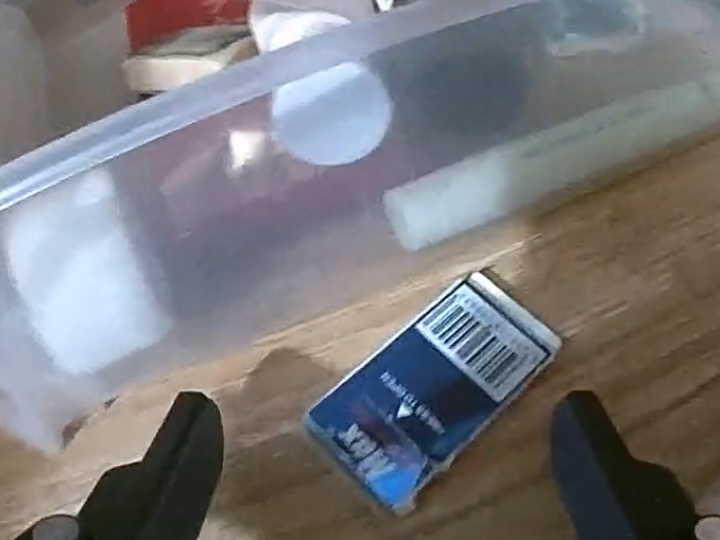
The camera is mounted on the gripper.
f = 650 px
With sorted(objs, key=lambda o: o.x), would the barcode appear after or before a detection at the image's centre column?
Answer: after
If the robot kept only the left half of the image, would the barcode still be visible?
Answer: no
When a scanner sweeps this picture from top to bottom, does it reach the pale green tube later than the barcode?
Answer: no
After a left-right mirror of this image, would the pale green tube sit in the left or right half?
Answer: left
